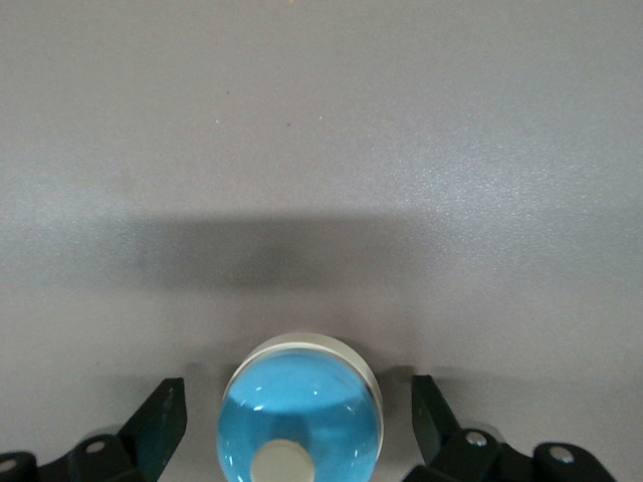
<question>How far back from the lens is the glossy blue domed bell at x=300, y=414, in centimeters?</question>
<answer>12.2 cm</answer>
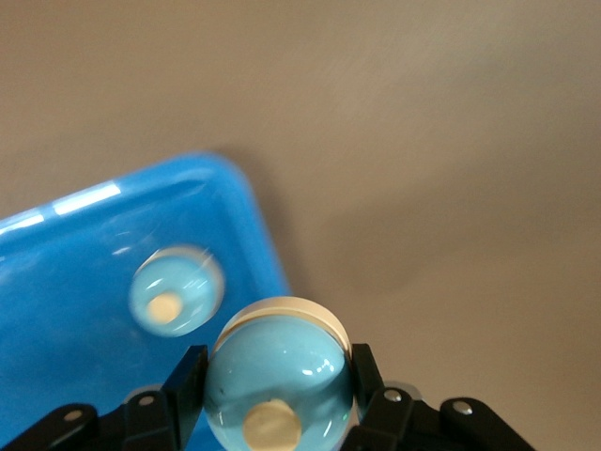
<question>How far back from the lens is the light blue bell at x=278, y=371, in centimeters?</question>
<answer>12.5 cm</answer>
